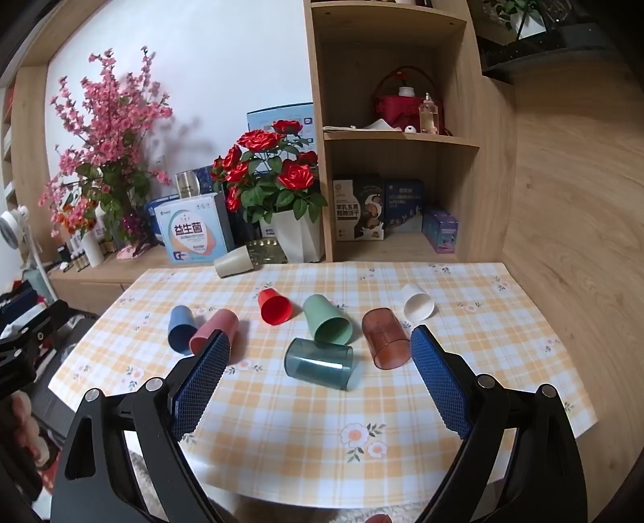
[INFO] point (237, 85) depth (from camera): 30 inches
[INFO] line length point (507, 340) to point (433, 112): 24 inches
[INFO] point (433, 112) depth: 21 inches
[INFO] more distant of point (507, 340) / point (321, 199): point (321, 199)
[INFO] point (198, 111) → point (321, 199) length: 30 inches
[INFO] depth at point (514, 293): 20 inches
